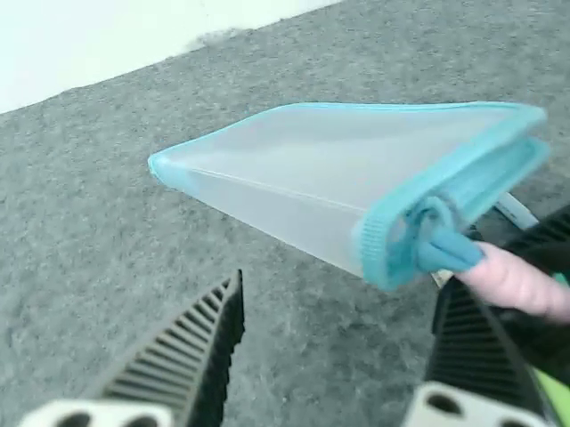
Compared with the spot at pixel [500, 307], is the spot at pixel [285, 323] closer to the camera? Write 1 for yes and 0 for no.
0
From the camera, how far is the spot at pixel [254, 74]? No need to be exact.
The spot at pixel [254, 74] sits 382 mm from the camera.
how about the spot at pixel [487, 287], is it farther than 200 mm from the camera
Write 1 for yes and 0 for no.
0
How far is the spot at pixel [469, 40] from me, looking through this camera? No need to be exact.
As far as I can tell, the spot at pixel [469, 40] is 360 mm from the camera.
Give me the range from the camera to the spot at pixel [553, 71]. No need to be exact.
The camera sees the spot at pixel [553, 71] at a depth of 322 mm.
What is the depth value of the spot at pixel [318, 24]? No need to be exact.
From the lens, the spot at pixel [318, 24] is about 414 mm away.
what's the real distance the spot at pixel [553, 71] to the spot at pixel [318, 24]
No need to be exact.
As the crow flies, the spot at pixel [553, 71] to the spot at pixel [318, 24] is 218 mm.
